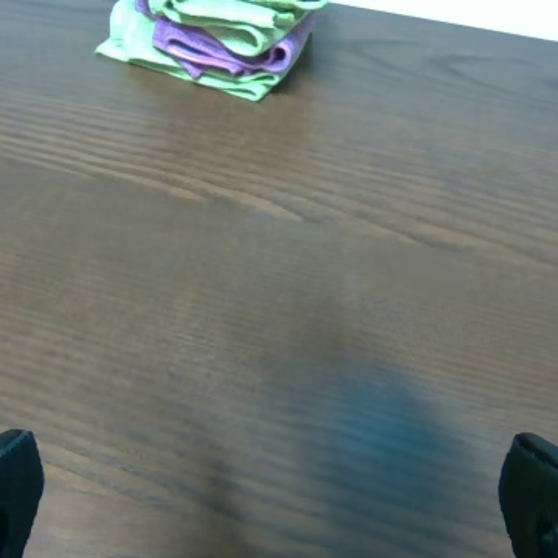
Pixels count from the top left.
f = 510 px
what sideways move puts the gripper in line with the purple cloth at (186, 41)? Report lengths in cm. Left by 6.0 centimeters
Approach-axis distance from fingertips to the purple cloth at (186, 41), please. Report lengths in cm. 33.9 centimeters
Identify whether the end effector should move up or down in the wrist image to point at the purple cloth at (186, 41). Up
